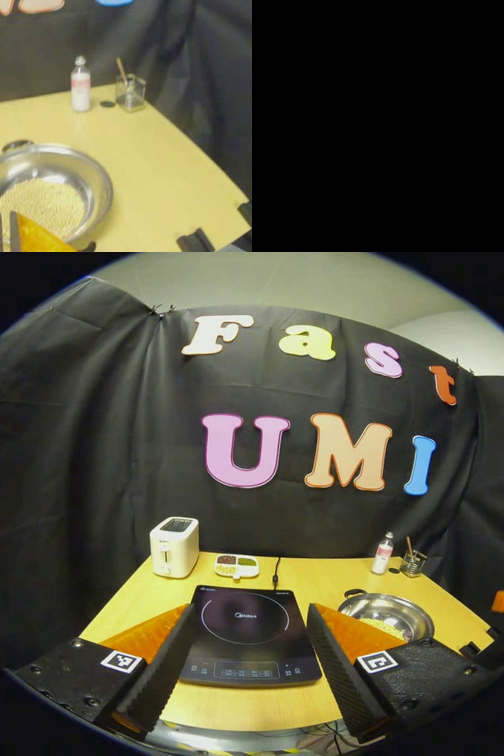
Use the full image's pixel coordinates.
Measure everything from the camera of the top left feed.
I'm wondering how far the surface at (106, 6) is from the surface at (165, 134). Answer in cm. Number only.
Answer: 52.5
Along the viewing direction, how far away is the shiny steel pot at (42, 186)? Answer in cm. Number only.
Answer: 52.2
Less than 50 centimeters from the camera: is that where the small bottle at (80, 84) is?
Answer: no
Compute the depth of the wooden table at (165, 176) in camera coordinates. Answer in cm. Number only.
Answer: 59.6
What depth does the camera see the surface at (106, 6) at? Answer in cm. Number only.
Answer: 82.1
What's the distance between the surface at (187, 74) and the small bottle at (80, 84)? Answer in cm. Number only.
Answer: 60.2
